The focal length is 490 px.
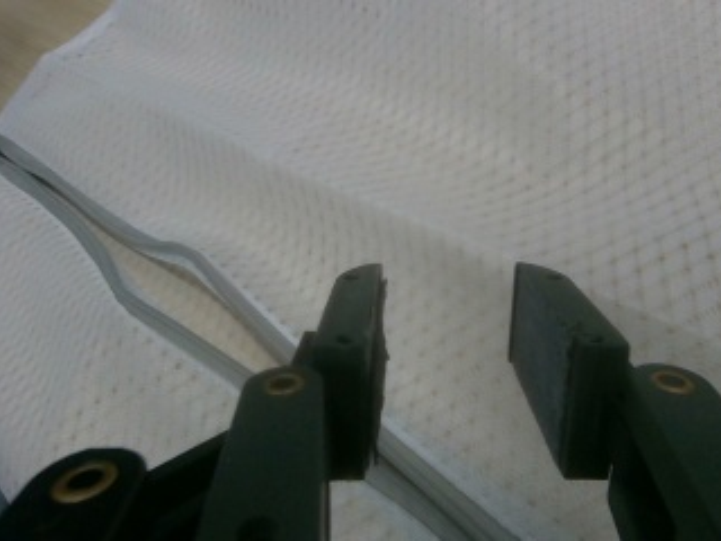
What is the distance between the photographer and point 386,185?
0.625 ft

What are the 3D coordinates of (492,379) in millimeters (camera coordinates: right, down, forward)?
(41, 34, 150)

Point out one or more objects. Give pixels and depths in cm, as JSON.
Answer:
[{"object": "zipper", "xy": [116, 280], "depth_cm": 22.0}]

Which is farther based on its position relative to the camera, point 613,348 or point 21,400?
point 21,400

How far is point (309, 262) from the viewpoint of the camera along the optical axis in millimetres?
190

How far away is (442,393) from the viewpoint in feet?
0.511

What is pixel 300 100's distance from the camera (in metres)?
0.222

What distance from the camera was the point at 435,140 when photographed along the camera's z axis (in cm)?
19.3

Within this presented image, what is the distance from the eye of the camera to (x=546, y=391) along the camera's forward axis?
3.25 inches

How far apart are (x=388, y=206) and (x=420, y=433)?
0.083 m

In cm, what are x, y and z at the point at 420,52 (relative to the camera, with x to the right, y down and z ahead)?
(2.5, -9.2, 20.4)

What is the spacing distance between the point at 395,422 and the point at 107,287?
0.141 m

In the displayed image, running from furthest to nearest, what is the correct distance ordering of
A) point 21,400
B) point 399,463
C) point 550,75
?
1. point 21,400
2. point 550,75
3. point 399,463

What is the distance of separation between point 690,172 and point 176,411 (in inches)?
7.73

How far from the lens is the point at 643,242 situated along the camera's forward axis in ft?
0.478

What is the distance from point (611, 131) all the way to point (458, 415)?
0.111 metres

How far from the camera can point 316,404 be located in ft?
0.218

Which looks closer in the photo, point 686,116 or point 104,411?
point 686,116
